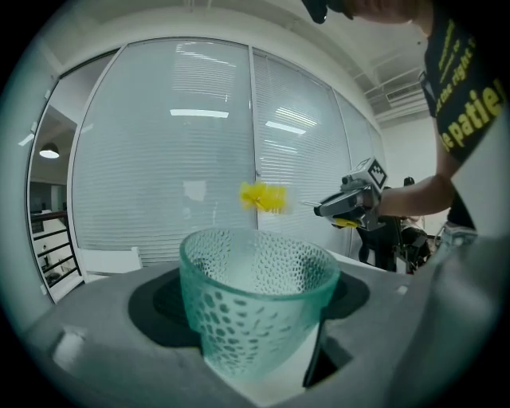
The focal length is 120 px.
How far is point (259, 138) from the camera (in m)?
0.65
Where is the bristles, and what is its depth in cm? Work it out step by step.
Position in the image: (262, 196)
Endpoints: (240, 194), (286, 200)
Apparent size = √((286 - 240)² + (200 - 194)²) = 46 px
Physical size ≈ 9.0 cm
Distance = focal length · physical size / apparent size = 120 · 9.0 / 46 = 23.5 cm
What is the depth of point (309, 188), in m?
0.82
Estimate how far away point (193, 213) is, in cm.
53.7
